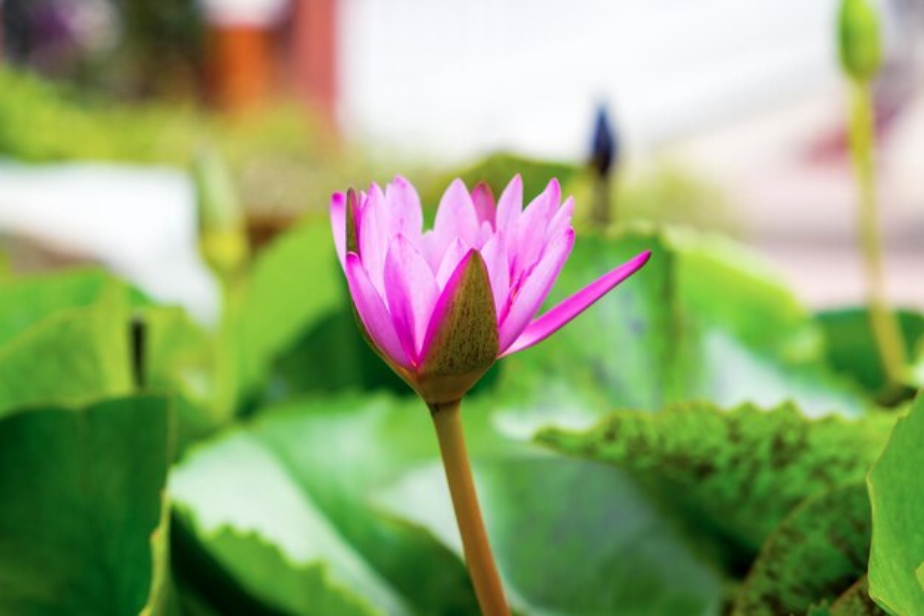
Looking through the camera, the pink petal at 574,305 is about 0.520 metres away.
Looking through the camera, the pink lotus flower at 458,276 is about 0.520 metres away.
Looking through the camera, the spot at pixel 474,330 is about 0.524 metres away.
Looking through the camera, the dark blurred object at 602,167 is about 0.935 metres away.
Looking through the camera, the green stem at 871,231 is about 0.833 metres away.
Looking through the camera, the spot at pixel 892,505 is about 0.538 metres away.
